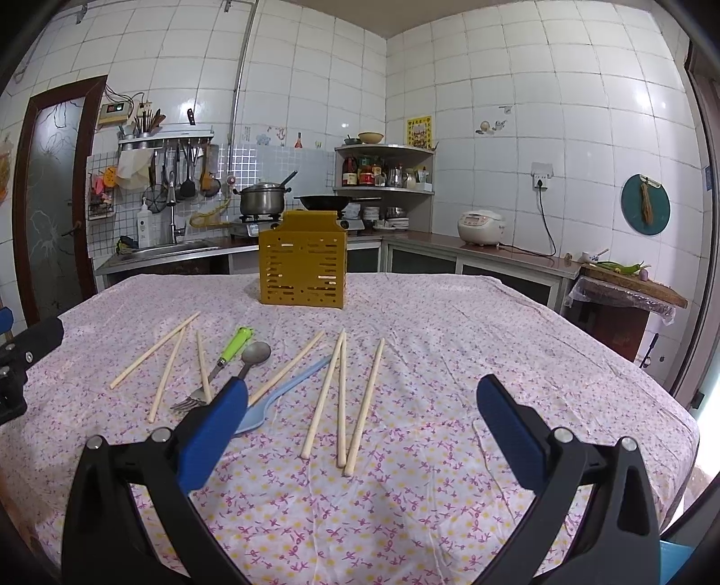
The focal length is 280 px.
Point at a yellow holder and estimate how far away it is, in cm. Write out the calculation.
Pixel: (303, 254)
Edge pixels: (259, 257), (346, 260)
Span in pixels = sqrt((346 - 259)^2 + (260 - 257)^2) = 87 px
True span: about 15.2 cm
Distance from the camera = focal length * true span / span in pixels = 280 * 15.2 / 87 = 48.9 cm
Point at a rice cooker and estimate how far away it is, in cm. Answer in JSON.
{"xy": [481, 226], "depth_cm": 136.6}
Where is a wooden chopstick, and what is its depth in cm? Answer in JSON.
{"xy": [348, 470], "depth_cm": 16.5}
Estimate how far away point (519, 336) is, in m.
0.379
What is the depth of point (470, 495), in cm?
14.0
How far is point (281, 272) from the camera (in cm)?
46.6
